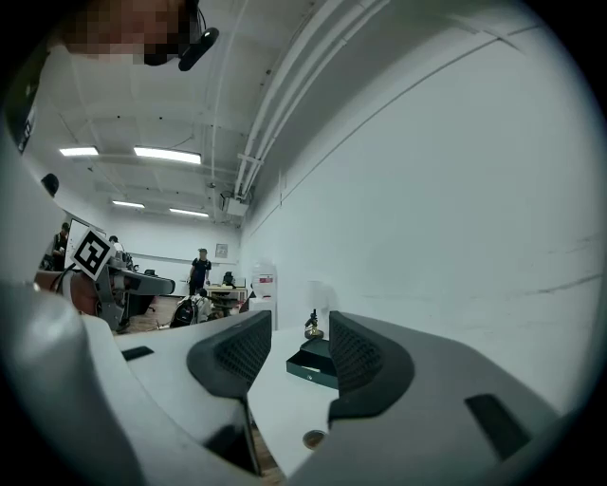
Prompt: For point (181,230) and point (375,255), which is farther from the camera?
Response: Point (181,230) sits farther back.

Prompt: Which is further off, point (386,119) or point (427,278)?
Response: point (386,119)

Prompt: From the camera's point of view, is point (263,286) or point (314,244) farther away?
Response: Point (263,286) is further away.

